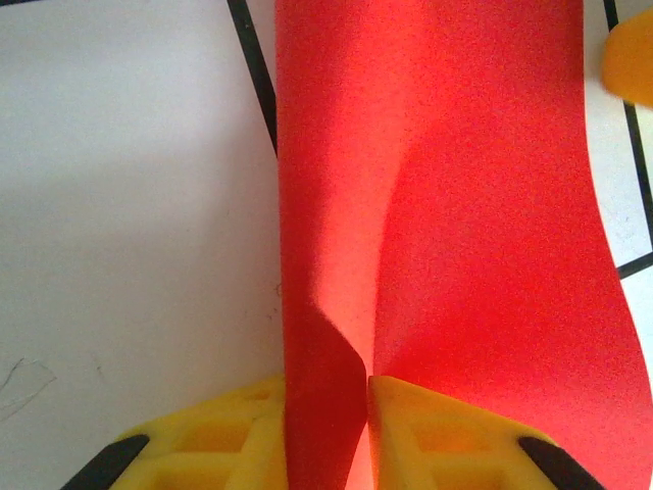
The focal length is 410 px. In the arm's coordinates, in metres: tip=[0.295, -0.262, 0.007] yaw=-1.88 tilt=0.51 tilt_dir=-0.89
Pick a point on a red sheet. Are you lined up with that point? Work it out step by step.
Red sheet: pixel (447, 265)
Where the gripper would land: (330, 394)
Error right in the picture ~ 0.029 m
Error up in the picture ~ 0.029 m
Picture right, in the arm's axes = (cos(yaw), sin(yaw)) = (cos(-1.88), sin(-1.88)) = (-0.304, -0.953)
Picture up, in the arm's axes = (-sin(yaw), cos(yaw)) = (0.953, -0.304)
Move = error right * picture right + error up * picture up = 0.029 * (-0.304, -0.953) + 0.029 * (0.953, -0.304) = (0.019, -0.036) m
Goal = tip + move = (0.295, -0.262) + (0.019, -0.036) = (0.314, -0.298) m
Distance to move = sqrt(0.019**2 + (-0.036)**2) = 0.041 m
Lined up (within 0.02 m)? 0.041 >= 0.02, so no
